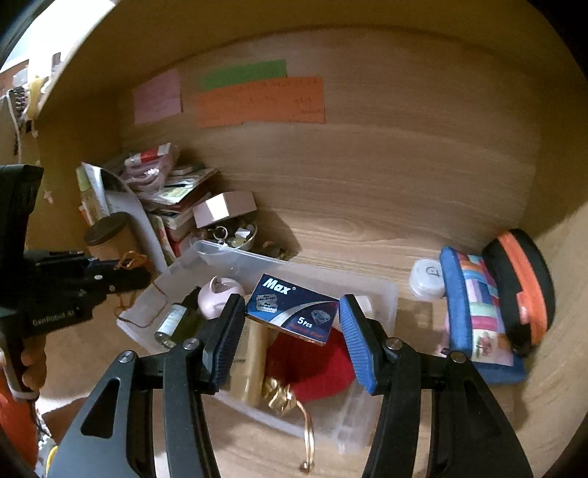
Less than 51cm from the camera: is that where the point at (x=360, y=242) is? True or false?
true

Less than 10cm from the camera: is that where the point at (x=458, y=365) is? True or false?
true

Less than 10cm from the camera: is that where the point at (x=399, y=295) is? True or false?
false

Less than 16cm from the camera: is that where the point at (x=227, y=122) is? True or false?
false

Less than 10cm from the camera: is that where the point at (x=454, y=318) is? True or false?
false

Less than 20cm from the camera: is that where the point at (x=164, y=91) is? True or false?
false

